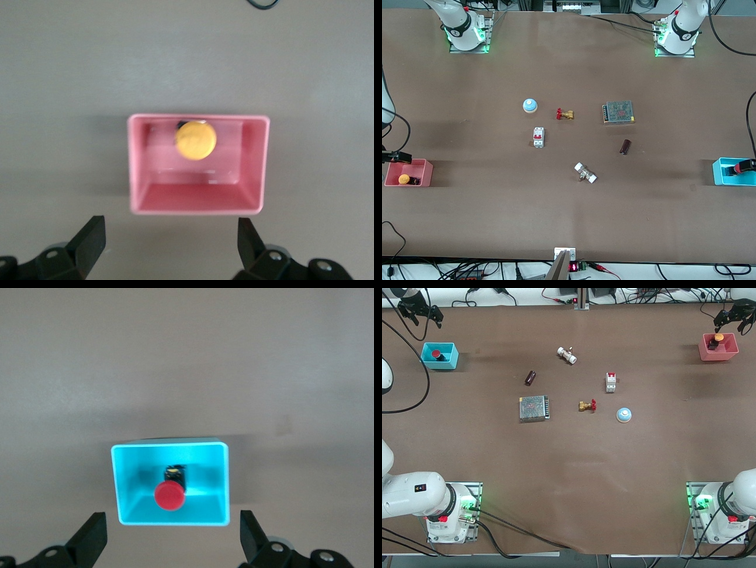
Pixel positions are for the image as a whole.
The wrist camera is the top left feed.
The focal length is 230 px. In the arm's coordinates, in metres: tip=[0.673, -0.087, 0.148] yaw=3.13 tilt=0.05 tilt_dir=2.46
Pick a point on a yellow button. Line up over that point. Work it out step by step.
Yellow button: at (196, 140)
Going straight down, the gripper lands at: (175, 168)
Offset right in the image ~ 0.022 m
Offset up in the image ~ 0.051 m
Image right, in the arm's axes = (cos(yaw), sin(yaw)) = (cos(3.13), sin(3.13)) = (-1.000, 0.012)
Image up, in the arm's axes = (-sin(yaw), cos(yaw)) = (-0.012, -1.000)
Move = offset right * image right + offset up * image up = 0.022 * (-1.000, 0.012) + 0.051 * (-0.012, -1.000) = (-0.023, -0.051) m
Target = tip + move = (0.673, -0.087) + (-0.023, -0.051) = (0.650, -0.138) m
Length of the move = sqrt((-0.023)**2 + (-0.051)**2) = 0.056 m
Already lined up (within 0.02 m)? 0.056 >= 0.02, so no
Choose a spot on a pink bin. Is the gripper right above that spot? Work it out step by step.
Pink bin: at (196, 207)
Going straight down, the gripper lands at: (175, 168)
Offset right in the image ~ 0.023 m
Offset up in the image ~ -0.030 m
Image right, in the arm's axes = (cos(yaw), sin(yaw)) = (cos(3.13), sin(3.13)) = (-1.000, 0.012)
Image up, in the arm's axes = (-sin(yaw), cos(yaw)) = (-0.012, -1.000)
Move = offset right * image right + offset up * image up = 0.023 * (-1.000, 0.012) + (-0.030) * (-0.012, -1.000) = (-0.023, 0.030) m
Target = tip + move = (0.673, -0.087) + (-0.023, 0.030) = (0.650, -0.057) m
Length of the move = sqrt((-0.023)**2 + 0.030**2) = 0.038 m
Lined up (within 0.02 m)? 0.038 >= 0.02, so no
